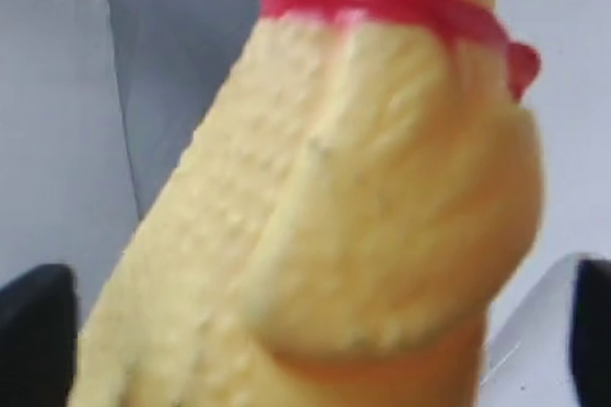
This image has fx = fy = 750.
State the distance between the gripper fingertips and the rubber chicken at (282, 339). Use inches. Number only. 1
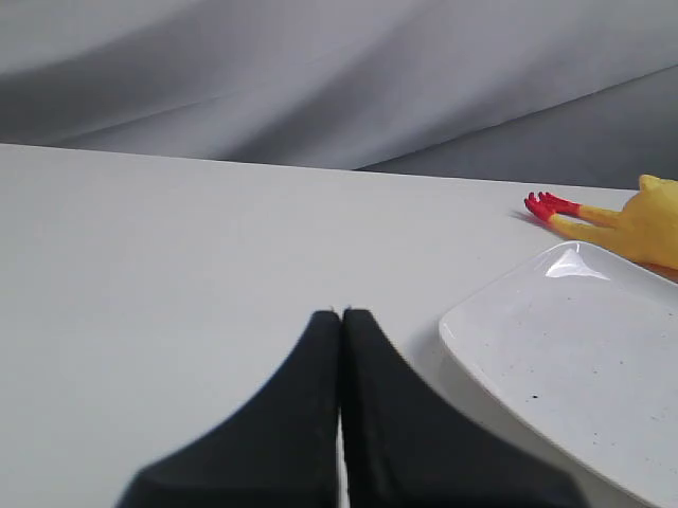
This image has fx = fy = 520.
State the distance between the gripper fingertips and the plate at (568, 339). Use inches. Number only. 13
